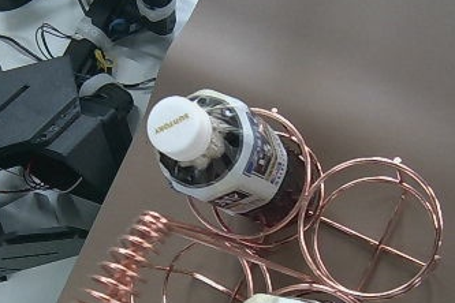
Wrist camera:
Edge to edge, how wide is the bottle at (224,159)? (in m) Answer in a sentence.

The bottle at (224,159) measures 0.058 m across.

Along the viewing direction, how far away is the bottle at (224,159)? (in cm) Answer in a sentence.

The bottle at (224,159) is at a depth of 34.5 cm.

